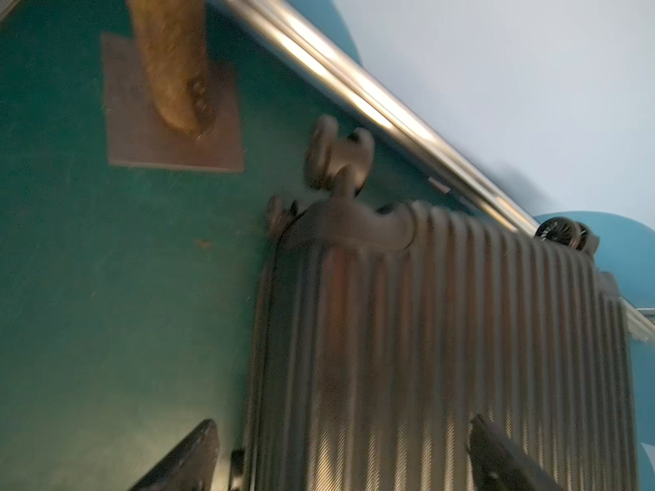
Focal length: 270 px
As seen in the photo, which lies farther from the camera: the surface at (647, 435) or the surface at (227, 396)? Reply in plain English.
The surface at (647, 435), I'd say.
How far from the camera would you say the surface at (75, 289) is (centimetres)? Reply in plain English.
It's 29.6 centimetres away.
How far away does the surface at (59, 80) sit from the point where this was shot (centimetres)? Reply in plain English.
Depth: 31.8 centimetres.
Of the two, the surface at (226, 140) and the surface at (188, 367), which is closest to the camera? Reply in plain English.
Should be the surface at (188, 367).
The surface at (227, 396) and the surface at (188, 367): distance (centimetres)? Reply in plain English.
It's about 5.5 centimetres.
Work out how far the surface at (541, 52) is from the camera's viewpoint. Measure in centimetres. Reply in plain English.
Depth: 25.4 centimetres.
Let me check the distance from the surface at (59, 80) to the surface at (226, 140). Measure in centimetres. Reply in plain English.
Close to 16.9 centimetres.
